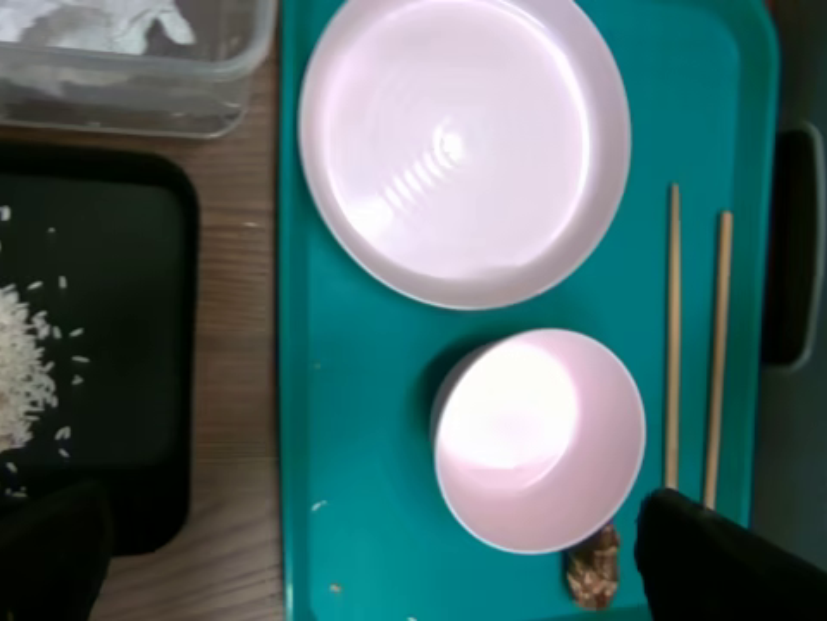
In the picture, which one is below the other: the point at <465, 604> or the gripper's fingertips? the point at <465, 604>
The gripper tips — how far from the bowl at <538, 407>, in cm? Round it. about 26 cm
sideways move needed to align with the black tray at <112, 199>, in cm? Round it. 13 cm to the left
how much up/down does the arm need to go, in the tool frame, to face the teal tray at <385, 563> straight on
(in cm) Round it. 20 cm down
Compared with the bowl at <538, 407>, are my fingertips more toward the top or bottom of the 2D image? bottom
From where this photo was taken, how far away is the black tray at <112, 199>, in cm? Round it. about 28 cm
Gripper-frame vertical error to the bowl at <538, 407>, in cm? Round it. 13 cm down
